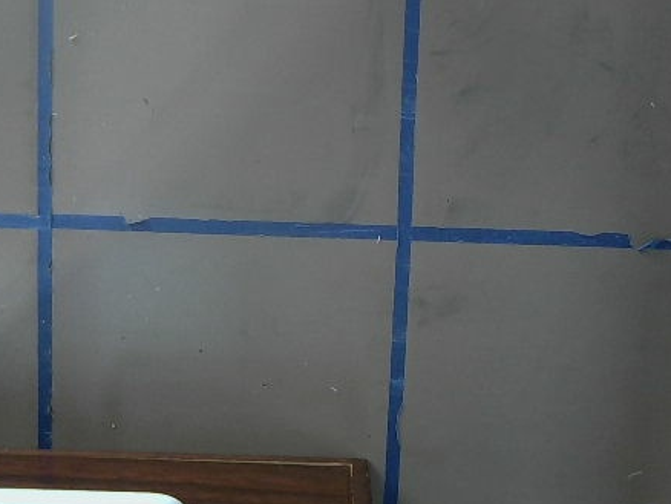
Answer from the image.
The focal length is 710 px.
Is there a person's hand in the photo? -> No, there is no hand in view.
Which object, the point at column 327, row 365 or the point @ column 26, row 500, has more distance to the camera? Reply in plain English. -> It's the point at column 327, row 365.
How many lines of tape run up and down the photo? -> Two lines
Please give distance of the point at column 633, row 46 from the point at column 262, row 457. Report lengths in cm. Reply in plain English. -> 36.6 cm
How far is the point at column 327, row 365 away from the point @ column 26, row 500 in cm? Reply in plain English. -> Estimated: 20.4 cm.
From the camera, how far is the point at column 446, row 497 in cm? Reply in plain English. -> Its depth is about 48.6 cm.
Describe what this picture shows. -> A scuffed grey surface is marked with crossing strips of blue tape, and part of a dark brown wooden object with something white on it shows at the bottom left.
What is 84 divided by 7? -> 84 divided by 7 is 12.
